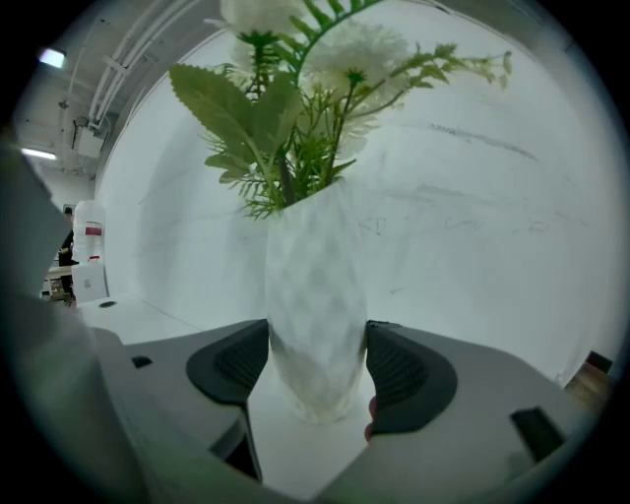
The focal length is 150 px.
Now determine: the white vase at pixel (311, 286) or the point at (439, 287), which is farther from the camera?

point at (439, 287)

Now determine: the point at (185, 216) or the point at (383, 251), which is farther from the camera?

point at (185, 216)

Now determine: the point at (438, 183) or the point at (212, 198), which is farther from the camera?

point at (212, 198)

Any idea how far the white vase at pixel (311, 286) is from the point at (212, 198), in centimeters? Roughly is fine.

24

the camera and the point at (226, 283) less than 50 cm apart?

yes

